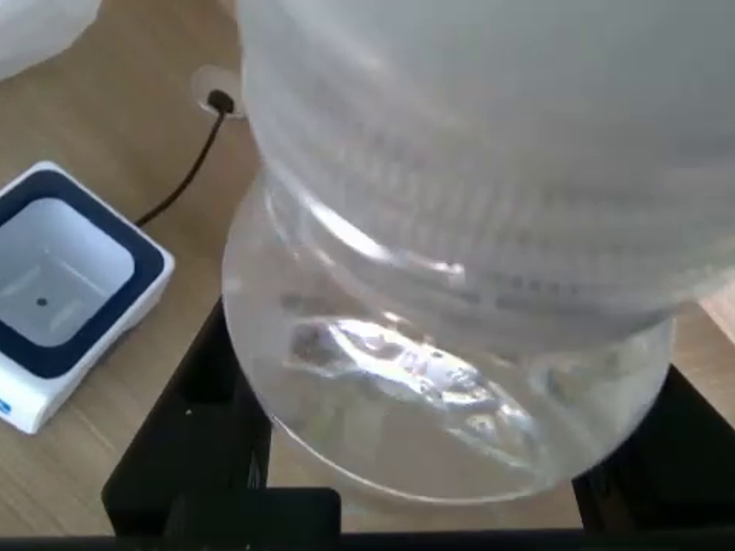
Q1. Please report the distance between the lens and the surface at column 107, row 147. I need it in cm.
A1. The surface at column 107, row 147 has a depth from the camera of 36.8cm.

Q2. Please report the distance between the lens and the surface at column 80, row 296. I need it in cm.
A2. The surface at column 80, row 296 has a depth from the camera of 25.9cm.

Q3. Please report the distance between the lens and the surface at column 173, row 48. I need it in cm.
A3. The surface at column 173, row 48 has a depth from the camera of 44.3cm.

